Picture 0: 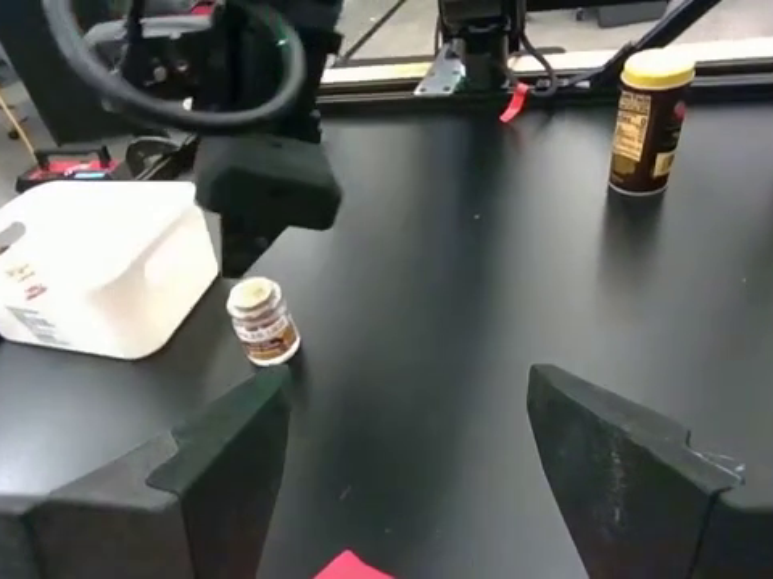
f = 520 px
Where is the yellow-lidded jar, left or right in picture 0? right
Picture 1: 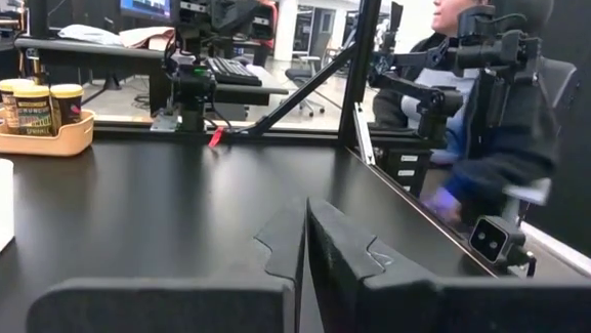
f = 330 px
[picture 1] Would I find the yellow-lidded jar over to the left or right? left
